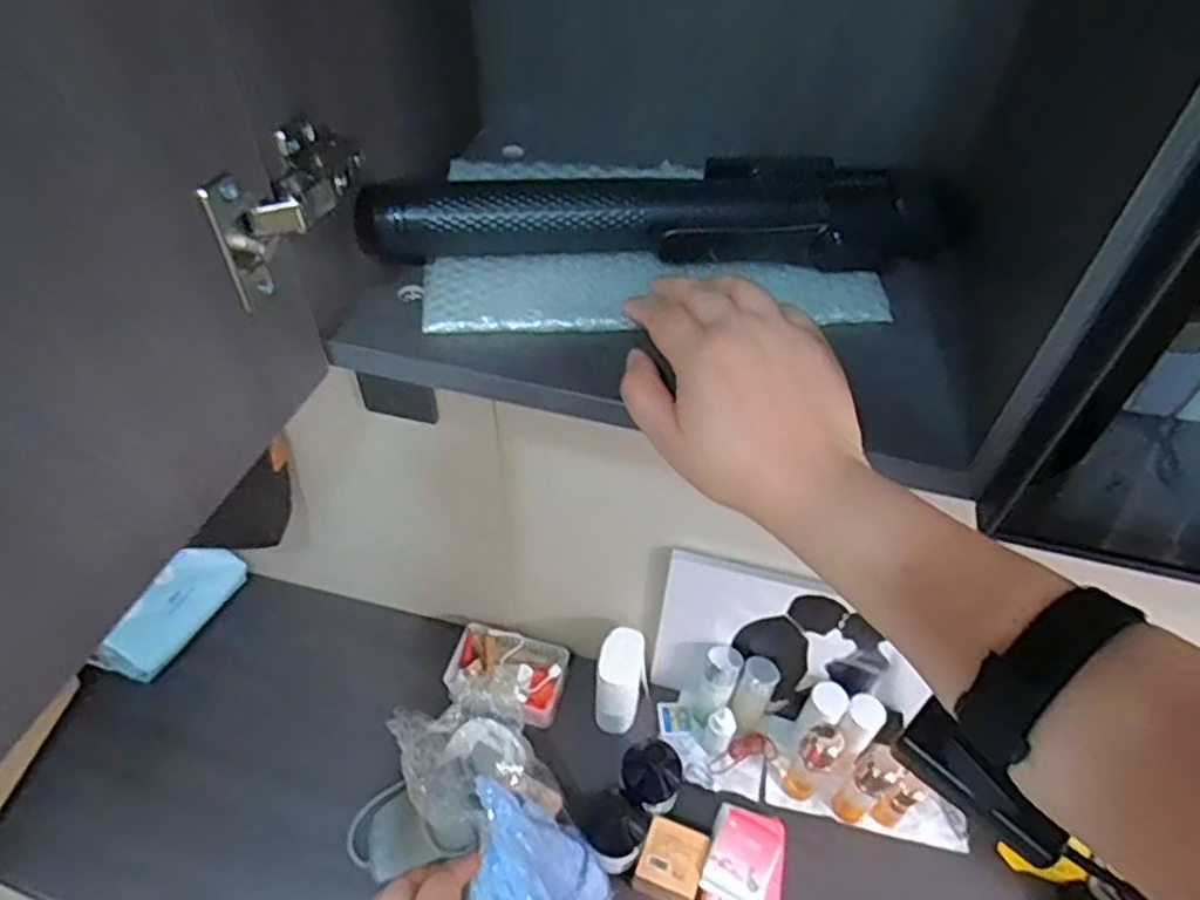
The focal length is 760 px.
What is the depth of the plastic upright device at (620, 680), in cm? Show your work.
Opposite edges: (623, 626), (618, 734)
Actual size ≈ 15.4 cm
Size in pixels = √((623 - 618)² + (734 - 626)²) = 108 px
Distance from the camera = focal length · actual size / size in pixels = 760 · 15.4 / 108 = 108.4 cm
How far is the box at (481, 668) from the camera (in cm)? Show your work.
Opposite edges: (452, 656), (563, 692)
Actual size ≈ 16.9 cm
Size in pixels = √((563 - 452)² + (692 - 656)²) = 117 px
Distance from the camera = focal length · actual size / size in pixels = 760 · 16.9 / 117 = 109.8 cm
